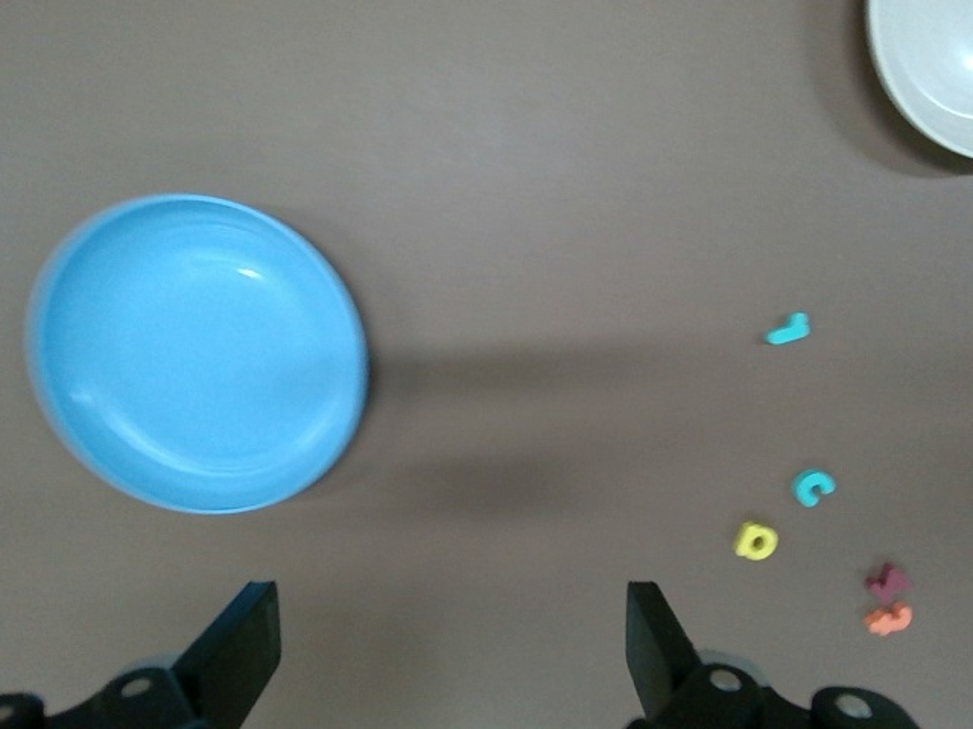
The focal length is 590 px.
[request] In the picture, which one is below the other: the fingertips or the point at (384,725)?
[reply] The point at (384,725).
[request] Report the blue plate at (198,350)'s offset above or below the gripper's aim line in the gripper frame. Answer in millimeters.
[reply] 57 up
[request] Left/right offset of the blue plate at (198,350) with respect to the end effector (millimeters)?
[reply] 177 left
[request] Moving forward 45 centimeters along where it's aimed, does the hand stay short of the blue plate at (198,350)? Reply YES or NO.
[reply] NO.
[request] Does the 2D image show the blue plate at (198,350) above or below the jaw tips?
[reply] Above.
